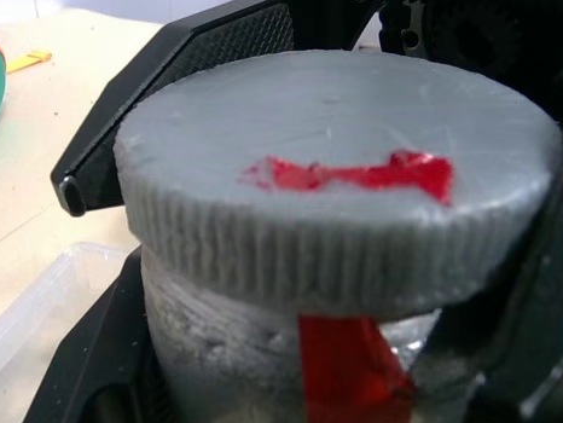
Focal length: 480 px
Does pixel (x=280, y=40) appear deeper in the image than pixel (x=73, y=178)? Yep
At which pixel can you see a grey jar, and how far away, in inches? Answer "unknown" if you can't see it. (x=288, y=394), 2.2 in
